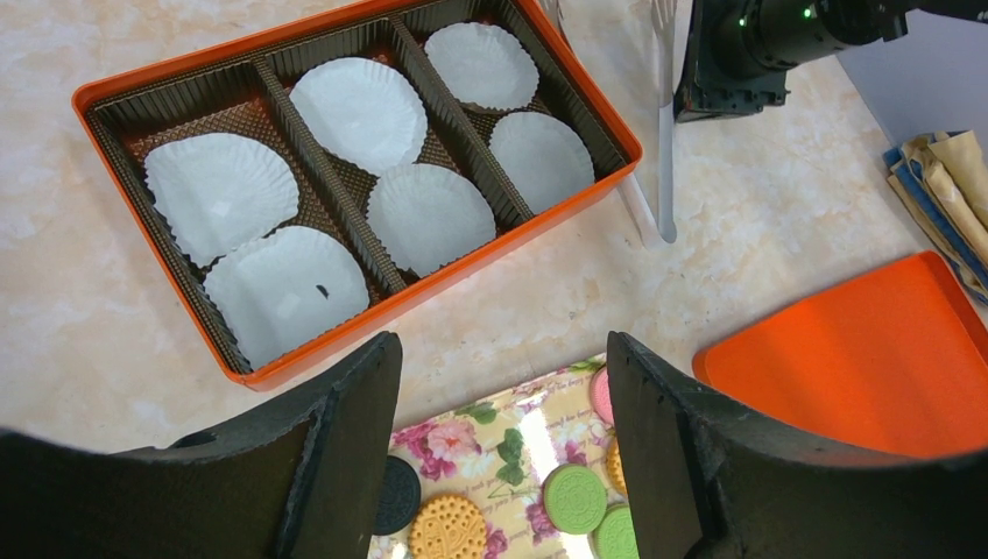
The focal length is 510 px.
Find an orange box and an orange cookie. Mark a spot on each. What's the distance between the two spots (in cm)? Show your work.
Orange box: pixel (155, 104), depth ≈ 32.5 cm
Orange cookie: pixel (447, 536), depth ≈ 31.0 cm
Offset in the image plane ≈ 33.4 cm
Depth offset = 32.5 - 31.0 = 1.5 cm
Straight-line distance = √(offset in the image plane² + depth offset²) = √(33.4² + 1.5²) = 33.4 cm
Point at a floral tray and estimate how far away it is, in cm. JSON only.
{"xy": [485, 451], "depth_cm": 34.0}
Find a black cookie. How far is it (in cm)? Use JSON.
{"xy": [400, 501], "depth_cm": 30.8}
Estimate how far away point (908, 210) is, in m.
0.534
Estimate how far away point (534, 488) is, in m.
0.341
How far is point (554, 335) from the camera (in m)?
0.382
